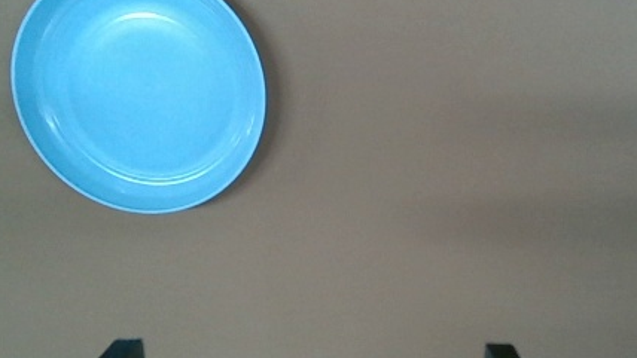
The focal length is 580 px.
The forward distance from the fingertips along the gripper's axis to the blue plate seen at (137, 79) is 0.31 m.
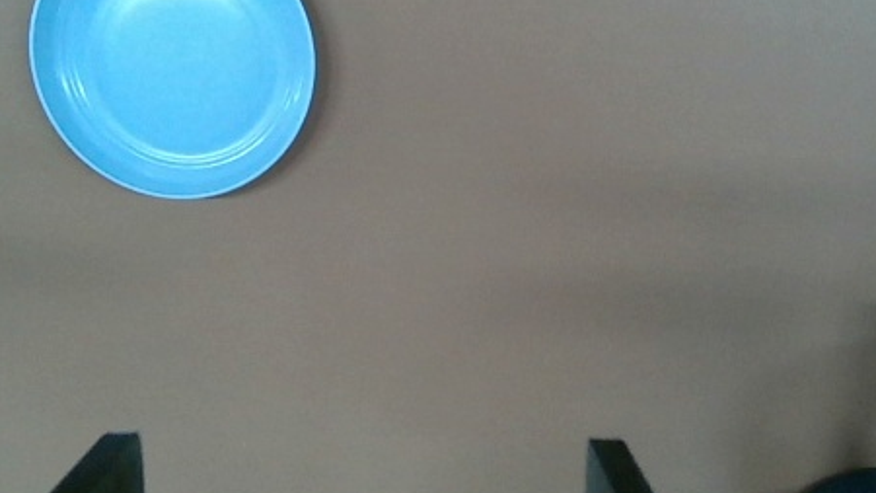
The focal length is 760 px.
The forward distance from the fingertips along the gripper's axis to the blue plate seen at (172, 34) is 0.39 m.
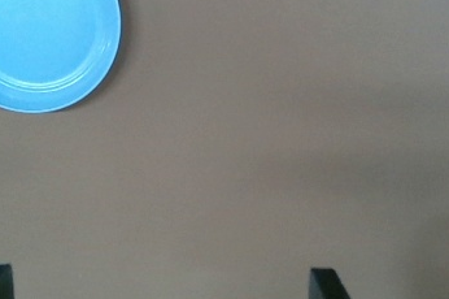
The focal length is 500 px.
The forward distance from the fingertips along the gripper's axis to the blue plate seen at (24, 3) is 0.39 m.
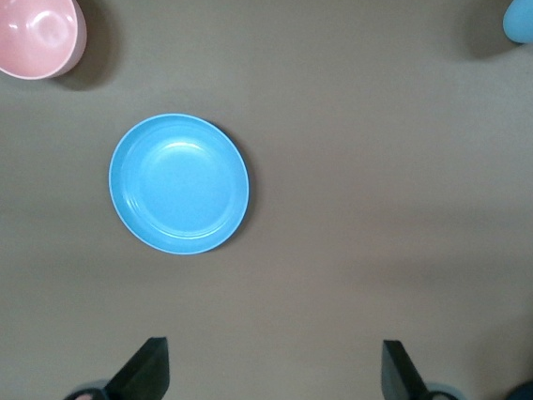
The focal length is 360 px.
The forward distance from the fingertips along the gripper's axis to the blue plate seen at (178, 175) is 0.37 m.
